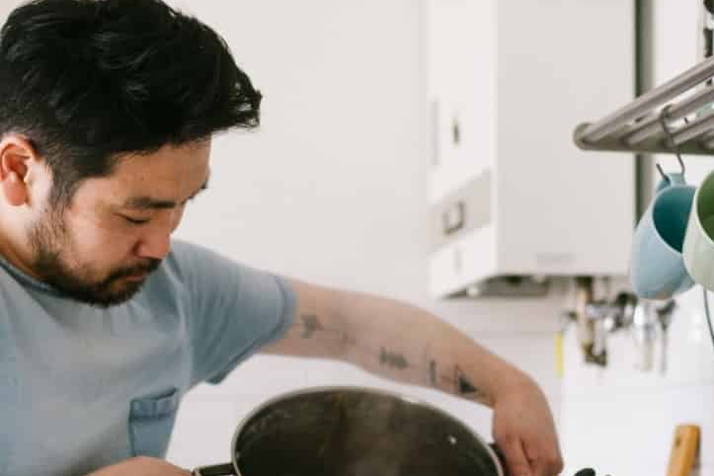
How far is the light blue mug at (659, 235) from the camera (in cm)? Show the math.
Edge pixels: (664, 170), (660, 301)
Real span ≈ 16.1 cm
Apparent span = √((664 − 660)² + (301 − 170)²) = 131 px
Focal length ≈ 1530 px
Distance from the camera = focal length × real span / apparent span = 1530 × 16.1 / 131 = 188.0 cm
